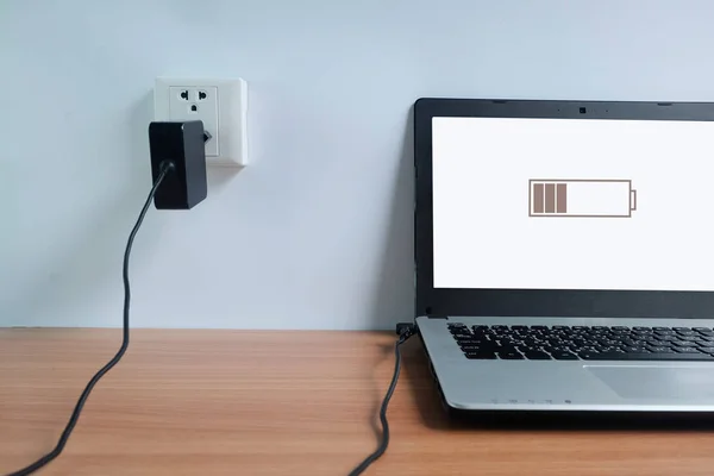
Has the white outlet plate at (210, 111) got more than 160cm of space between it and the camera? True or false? false
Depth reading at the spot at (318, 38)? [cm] 67.4
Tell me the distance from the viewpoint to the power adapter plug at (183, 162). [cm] 60.6
